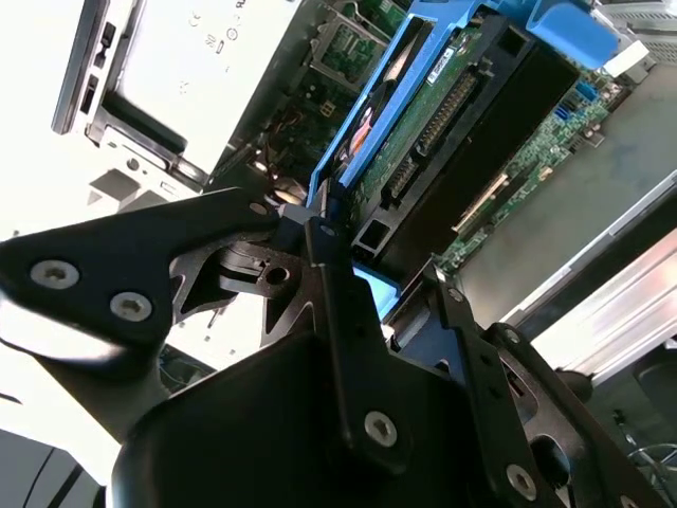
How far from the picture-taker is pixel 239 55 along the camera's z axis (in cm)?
24.8

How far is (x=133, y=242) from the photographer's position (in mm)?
81

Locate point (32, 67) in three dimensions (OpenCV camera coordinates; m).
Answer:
(-0.313, -0.190, 0.426)

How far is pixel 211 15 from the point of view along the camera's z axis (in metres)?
0.24

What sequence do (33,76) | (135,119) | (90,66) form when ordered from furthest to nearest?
1. (33,76)
2. (135,119)
3. (90,66)

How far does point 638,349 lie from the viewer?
20.14 inches

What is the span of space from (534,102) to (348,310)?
0.241 ft

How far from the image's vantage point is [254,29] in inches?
9.43

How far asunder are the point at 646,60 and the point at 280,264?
1.321 ft

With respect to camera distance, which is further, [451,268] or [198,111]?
[451,268]

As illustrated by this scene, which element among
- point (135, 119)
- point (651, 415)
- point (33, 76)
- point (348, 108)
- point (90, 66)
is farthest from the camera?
point (651, 415)

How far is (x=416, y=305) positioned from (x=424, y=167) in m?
0.04

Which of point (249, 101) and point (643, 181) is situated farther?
point (643, 181)

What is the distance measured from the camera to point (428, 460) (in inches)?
2.80

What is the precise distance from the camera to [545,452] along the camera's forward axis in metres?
0.10

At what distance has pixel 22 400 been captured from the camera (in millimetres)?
71

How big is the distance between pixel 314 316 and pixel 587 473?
0.07 m

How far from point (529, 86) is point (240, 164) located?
0.30 m

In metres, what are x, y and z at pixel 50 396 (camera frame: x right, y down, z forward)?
(-0.045, 0.023, 0.066)

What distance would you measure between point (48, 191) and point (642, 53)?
603mm

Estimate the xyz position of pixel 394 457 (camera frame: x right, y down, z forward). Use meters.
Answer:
(0.009, 0.031, 0.063)

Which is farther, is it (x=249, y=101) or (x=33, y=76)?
(x=33, y=76)

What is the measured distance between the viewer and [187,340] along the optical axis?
0.59 meters
